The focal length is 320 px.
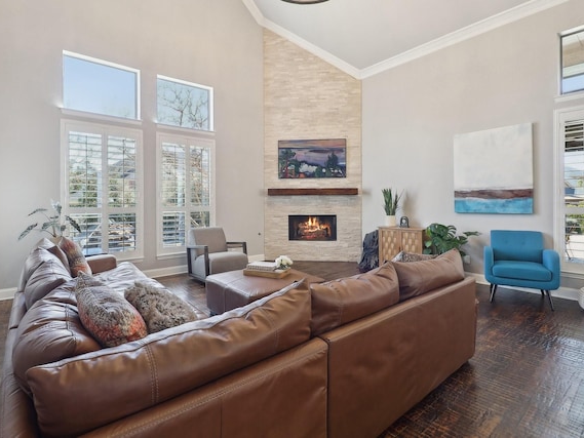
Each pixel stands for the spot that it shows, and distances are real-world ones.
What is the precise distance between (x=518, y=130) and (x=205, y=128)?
5.15 m

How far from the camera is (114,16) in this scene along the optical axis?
16.3ft

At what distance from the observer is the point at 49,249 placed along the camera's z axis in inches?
118

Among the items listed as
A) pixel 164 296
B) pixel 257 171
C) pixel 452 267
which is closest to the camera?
pixel 164 296

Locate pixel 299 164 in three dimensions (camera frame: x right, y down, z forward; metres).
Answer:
(0.15, -1.17, 6.88)

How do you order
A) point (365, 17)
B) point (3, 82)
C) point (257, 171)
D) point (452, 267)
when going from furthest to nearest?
point (257, 171), point (365, 17), point (3, 82), point (452, 267)

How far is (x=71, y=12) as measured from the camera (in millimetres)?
4607

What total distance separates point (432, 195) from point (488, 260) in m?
1.72

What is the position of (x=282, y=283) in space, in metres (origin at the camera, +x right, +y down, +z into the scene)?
(-0.09, 0.65, 3.19)

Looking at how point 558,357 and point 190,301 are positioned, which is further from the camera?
point 190,301

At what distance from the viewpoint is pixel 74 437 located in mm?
802

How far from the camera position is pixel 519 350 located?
8.90ft

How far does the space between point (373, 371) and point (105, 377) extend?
118 cm

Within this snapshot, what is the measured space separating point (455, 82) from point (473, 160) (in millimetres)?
1349

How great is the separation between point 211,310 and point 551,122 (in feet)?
16.2

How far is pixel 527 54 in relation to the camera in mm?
4428

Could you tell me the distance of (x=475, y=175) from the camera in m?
4.94

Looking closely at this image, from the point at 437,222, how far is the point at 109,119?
18.4 ft

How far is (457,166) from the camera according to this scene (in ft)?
16.9

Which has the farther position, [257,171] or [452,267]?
[257,171]

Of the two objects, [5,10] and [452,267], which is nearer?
[452,267]

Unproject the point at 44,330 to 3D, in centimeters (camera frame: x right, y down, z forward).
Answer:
(-82, 37, 105)

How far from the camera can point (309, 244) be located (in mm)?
6932
